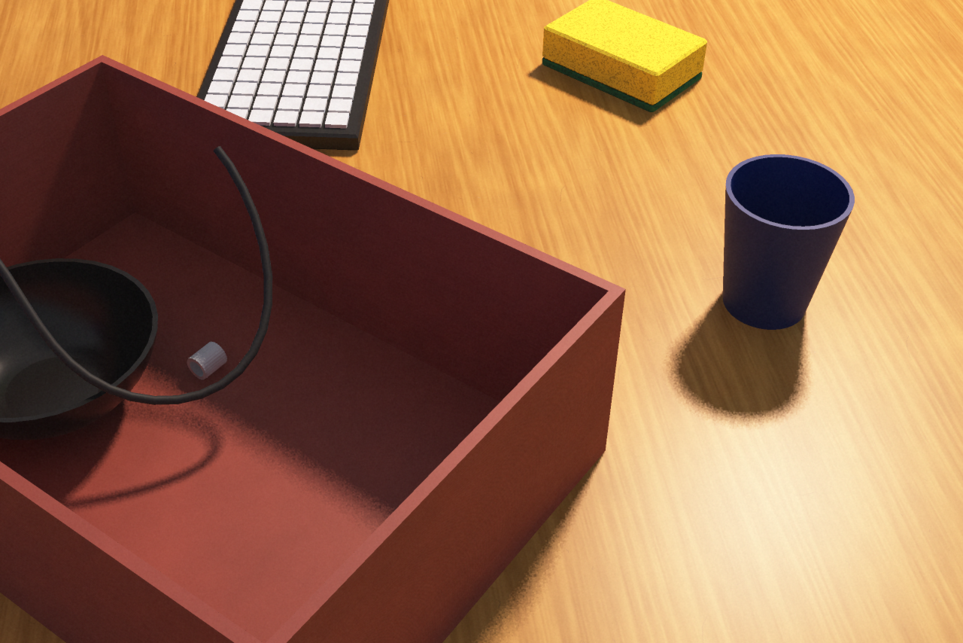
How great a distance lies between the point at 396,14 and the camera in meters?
1.048

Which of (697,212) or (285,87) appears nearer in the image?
(697,212)

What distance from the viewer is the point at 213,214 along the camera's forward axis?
77.2 cm

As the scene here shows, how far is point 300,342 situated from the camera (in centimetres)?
73.6

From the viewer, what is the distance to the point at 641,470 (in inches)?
26.28

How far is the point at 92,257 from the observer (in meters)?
0.793

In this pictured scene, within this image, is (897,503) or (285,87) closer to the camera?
(897,503)

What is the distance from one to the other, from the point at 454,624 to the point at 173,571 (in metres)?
0.146

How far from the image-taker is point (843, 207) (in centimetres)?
71.9

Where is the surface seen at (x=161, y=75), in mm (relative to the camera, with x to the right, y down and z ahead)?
(-257, -197, 968)

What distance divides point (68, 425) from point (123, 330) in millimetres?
90

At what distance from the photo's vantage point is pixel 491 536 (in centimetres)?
58.2

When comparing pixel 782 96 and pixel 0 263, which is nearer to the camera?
pixel 0 263

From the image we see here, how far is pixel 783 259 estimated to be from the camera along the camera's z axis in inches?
27.81

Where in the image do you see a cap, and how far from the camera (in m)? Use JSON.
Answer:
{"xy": [207, 361], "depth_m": 0.703}

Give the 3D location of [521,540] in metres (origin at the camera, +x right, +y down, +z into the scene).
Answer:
(0.021, 0.113, 0.621)

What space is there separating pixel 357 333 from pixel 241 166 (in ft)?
0.403

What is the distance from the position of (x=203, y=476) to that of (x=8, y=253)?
0.702ft
